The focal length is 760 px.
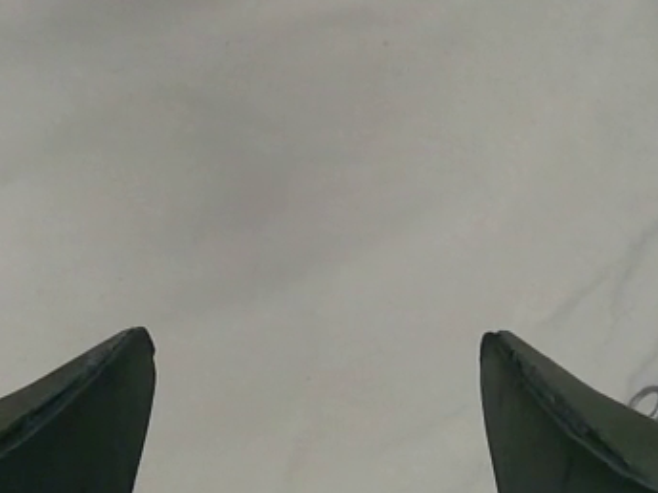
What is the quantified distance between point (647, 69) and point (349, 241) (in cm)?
15.6

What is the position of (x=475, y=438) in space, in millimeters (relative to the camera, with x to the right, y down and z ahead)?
(77, 101, 394)

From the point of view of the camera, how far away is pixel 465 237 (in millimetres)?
342

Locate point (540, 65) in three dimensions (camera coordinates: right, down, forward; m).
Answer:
(0.090, -0.077, 0.318)

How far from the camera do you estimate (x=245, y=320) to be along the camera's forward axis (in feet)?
1.06

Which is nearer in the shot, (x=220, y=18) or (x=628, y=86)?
(x=220, y=18)

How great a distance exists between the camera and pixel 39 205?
0.913 feet

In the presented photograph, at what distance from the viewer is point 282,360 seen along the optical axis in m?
0.34

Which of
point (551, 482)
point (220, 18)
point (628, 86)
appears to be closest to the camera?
point (551, 482)

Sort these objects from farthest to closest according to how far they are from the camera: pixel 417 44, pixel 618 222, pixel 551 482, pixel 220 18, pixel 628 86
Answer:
pixel 618 222
pixel 628 86
pixel 417 44
pixel 220 18
pixel 551 482

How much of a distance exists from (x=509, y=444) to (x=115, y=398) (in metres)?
0.07

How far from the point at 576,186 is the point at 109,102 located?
0.691ft

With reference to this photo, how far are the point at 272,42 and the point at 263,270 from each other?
0.09 meters

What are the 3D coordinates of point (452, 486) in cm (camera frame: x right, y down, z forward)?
(6.7, 13.0, 40.3)

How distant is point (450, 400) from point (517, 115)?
0.15 m

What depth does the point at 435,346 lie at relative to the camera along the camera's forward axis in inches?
14.24

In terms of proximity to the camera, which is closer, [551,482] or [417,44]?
[551,482]

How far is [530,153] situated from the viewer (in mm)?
334

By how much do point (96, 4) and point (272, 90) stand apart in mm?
69

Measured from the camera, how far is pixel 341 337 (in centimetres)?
34.3

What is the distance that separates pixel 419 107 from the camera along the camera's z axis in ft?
1.01

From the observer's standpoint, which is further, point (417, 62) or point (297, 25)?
point (417, 62)

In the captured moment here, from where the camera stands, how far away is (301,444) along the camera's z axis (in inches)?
14.21
